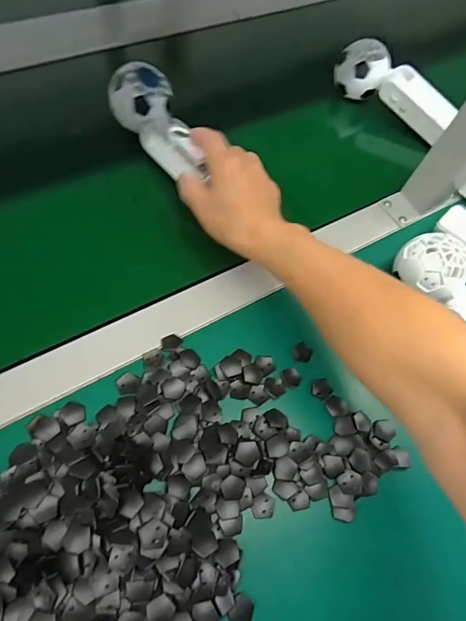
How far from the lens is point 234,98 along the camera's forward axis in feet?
2.767

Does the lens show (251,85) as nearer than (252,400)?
No

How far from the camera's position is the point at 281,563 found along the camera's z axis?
0.924 ft

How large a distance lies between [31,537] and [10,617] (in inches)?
1.72

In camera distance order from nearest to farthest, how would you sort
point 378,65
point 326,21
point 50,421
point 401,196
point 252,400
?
point 50,421
point 252,400
point 401,196
point 378,65
point 326,21

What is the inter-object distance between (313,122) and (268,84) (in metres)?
0.294

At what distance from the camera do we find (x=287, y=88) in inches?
32.40

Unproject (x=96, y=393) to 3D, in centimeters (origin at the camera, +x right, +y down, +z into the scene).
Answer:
(-11.0, 6.8, 31.7)

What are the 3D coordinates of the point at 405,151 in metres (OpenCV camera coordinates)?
(0.229, -0.209, 0.574)

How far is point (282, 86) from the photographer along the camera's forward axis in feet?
2.699

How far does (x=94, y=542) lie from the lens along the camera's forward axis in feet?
0.813

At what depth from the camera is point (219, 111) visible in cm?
85.4

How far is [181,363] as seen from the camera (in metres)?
0.334

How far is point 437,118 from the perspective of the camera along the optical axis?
0.517 m

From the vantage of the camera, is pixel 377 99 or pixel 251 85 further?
pixel 251 85

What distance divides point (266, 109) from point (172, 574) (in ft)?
2.724

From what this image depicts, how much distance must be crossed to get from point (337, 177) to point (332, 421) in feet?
1.238

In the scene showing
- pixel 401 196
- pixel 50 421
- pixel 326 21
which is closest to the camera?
pixel 50 421

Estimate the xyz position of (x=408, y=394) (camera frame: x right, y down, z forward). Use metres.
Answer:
(0.108, 0.053, 0.252)

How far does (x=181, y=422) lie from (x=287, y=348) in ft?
0.381

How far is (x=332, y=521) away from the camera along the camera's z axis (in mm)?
300

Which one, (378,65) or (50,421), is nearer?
(50,421)

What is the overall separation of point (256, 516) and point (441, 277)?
27.1 cm
